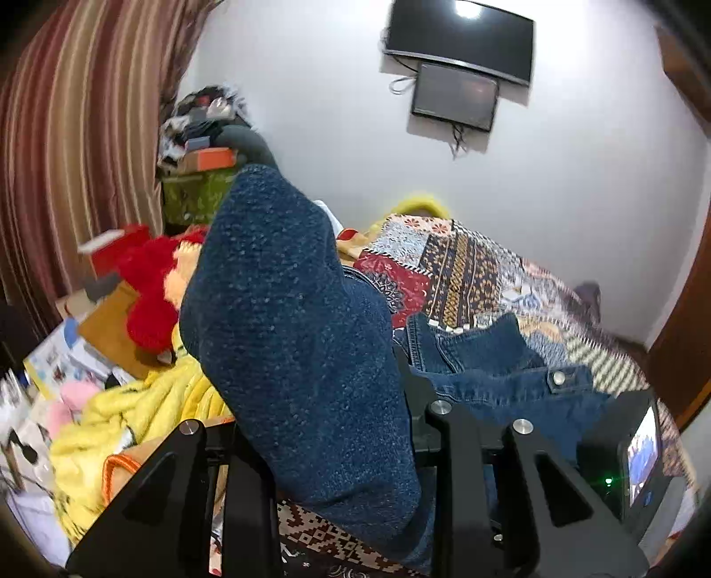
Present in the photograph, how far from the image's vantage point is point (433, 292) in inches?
20.72

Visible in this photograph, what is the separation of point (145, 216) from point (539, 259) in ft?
7.45

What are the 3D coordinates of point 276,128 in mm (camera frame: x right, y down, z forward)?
(-474, -941, 1379)

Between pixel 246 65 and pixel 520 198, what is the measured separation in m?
1.82

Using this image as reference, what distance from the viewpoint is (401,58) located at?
3.345ft

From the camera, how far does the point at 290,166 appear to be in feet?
4.87

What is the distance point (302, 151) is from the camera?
1418 millimetres

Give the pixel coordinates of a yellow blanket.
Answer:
(133,408)

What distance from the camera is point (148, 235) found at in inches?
30.72

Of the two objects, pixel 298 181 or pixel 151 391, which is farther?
pixel 298 181

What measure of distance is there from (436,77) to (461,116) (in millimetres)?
236

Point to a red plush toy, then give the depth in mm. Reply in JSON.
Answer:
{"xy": [150, 293], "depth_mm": 362}

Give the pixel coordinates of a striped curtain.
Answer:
(75, 133)

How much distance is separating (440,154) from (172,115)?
5.654 ft

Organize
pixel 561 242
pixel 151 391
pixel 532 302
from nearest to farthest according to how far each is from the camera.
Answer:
pixel 151 391 → pixel 532 302 → pixel 561 242

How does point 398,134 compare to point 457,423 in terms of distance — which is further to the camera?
point 398,134

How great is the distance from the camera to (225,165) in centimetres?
119.3

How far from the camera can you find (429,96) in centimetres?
104.0

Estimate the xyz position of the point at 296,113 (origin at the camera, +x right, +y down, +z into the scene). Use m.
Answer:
(-0.345, -0.990, 1.311)

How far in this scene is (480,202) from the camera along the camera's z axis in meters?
1.29
